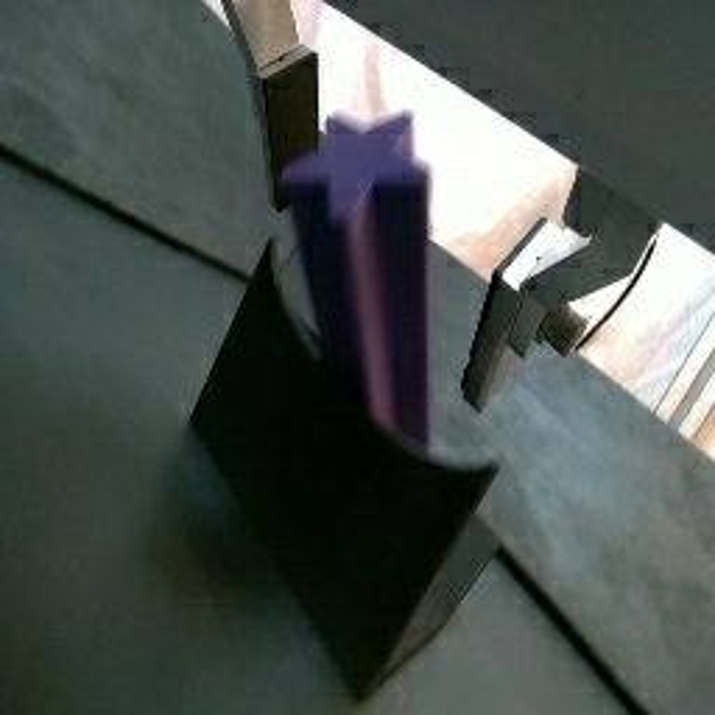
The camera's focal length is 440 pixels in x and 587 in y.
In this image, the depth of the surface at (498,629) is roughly 24.7 centimetres.
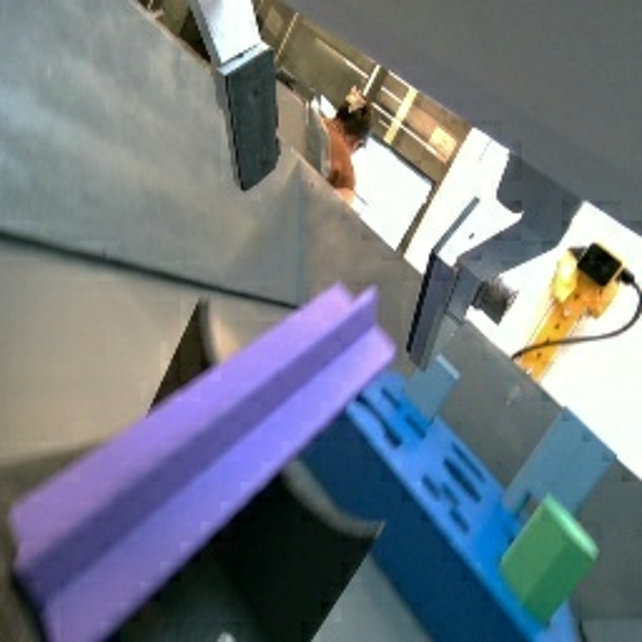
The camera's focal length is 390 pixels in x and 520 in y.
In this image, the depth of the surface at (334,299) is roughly 19.9 centimetres.
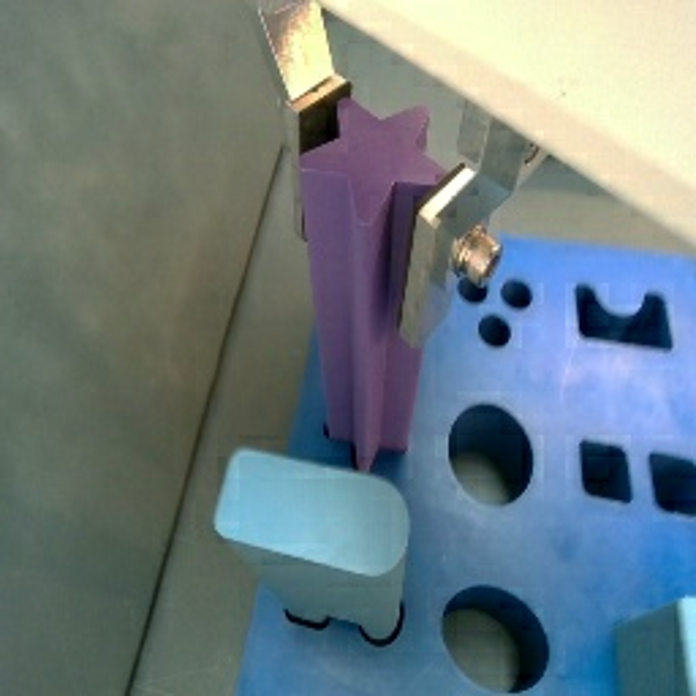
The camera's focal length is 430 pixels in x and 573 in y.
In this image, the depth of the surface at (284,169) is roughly 40.6 centimetres.
